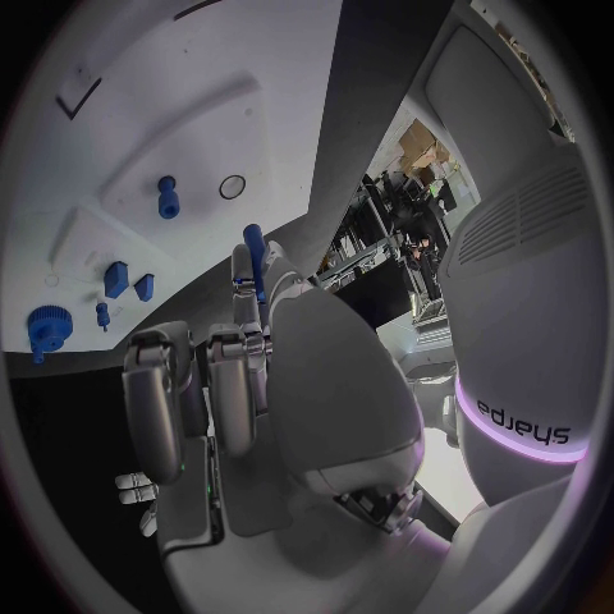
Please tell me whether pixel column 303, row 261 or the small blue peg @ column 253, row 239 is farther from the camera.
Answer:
Seen from the camera, of pixel column 303, row 261 and the small blue peg @ column 253, row 239 the further one is pixel column 303, row 261.
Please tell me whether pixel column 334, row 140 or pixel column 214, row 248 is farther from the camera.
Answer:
Seen from the camera, of pixel column 334, row 140 and pixel column 214, row 248 the further one is pixel column 214, row 248.
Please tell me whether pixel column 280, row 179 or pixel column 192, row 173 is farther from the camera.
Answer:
Seen from the camera, of pixel column 280, row 179 and pixel column 192, row 173 the further one is pixel column 280, row 179.
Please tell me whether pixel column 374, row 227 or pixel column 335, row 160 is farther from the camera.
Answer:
Seen from the camera, of pixel column 374, row 227 and pixel column 335, row 160 the further one is pixel column 374, row 227.
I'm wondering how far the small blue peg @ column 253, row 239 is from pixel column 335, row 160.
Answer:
Measured point to point, pixel column 335, row 160 and the small blue peg @ column 253, row 239 are 12.5 cm apart.
